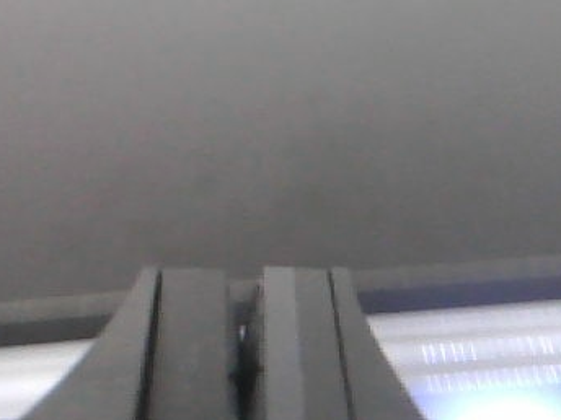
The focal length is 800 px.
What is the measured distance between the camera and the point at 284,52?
42.2 centimetres

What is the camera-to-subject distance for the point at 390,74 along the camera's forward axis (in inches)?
15.75

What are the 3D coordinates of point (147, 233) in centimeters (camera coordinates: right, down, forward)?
(-5.4, 1.0, 32.8)

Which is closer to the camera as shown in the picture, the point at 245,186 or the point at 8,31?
the point at 245,186

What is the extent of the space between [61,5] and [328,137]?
0.696 ft

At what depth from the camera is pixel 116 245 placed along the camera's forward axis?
0.323 m

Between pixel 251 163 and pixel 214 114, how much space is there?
0.137ft

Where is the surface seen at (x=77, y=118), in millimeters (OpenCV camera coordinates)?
(-98, -44, 385)

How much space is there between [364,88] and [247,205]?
0.095 m

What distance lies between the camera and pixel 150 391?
96 mm

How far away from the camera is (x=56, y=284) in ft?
1.017

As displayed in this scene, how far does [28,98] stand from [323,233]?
0.580 feet

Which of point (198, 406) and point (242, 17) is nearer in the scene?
point (198, 406)

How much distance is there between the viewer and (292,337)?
0.104 m

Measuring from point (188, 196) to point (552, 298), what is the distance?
0.502 feet

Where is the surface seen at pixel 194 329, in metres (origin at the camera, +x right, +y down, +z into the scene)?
(-0.011, 0.016, 0.108)

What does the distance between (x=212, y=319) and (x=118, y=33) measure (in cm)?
36.4

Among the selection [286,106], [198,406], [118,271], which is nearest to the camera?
[198,406]

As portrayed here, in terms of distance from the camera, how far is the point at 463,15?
44.3cm

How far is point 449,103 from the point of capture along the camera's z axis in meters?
0.382

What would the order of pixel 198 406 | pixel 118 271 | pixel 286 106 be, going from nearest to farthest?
pixel 198 406, pixel 118 271, pixel 286 106

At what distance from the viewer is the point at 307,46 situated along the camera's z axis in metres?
0.425
